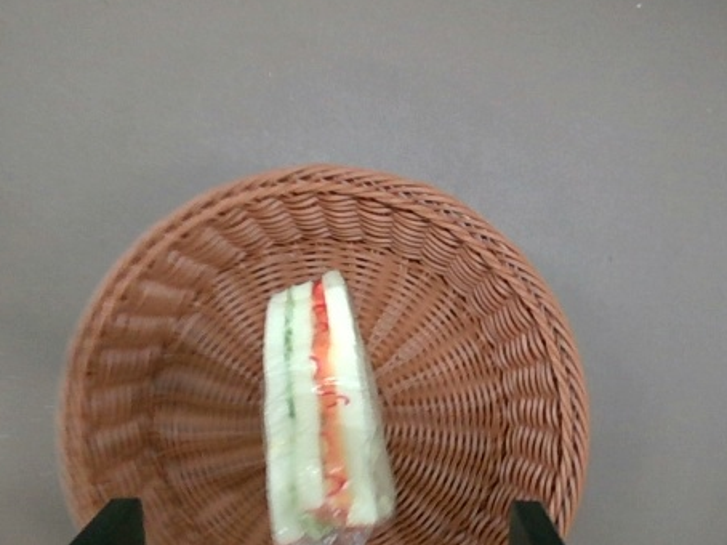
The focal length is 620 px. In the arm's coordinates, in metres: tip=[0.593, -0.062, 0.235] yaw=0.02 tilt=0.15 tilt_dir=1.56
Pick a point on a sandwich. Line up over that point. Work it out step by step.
Sandwich: pixel (325, 415)
Spot straight below the gripper: (349, 417)
Gap right in the image ≈ -0.011 m
Gap up in the image ≈ 0.000 m
Image right, in the arm's axes = (cos(yaw), sin(yaw)) = (cos(0.02), sin(0.02)) = (1.000, 0.020)
Image up, in the arm's axes = (-sin(yaw), cos(yaw)) = (-0.020, 1.000)
Move = gap right * image right + gap up * image up = -0.011 * (1.000, 0.020) + 0.000 * (-0.020, 1.000) = (-0.011, 0.000) m
Target = tip + move = (0.593, -0.062) + (-0.011, 0.000) = (0.582, -0.062) m
Distance to move = sqrt((-0.011)^2 + 0.000^2) = 0.011 m
Already lined up (within 0.02 m)? 0.011 < 0.02, so yes
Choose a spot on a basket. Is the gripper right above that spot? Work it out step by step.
Basket: pixel (502, 335)
Spot straight below the gripper: (349, 417)
Gap right in the image ≈ 0.089 m
Gap up in the image ≈ 0.033 m
Image right, in the arm's axes = (cos(yaw), sin(yaw)) = (cos(0.02), sin(0.02)) = (1.000, 0.020)
Image up, in the arm's axes = (-sin(yaw), cos(yaw)) = (-0.020, 1.000)
Move = gap right * image right + gap up * image up = 0.089 * (1.000, 0.020) + 0.033 * (-0.020, 1.000) = (0.088, 0.035) m
Target = tip + move = (0.593, -0.062) + (0.088, 0.035) = (0.681, -0.027) m
Distance to move = sqrt(0.088^2 + 0.035^2) = 0.095 m
Lined up (within 0.02 m)? 0.095 >= 0.02, so no
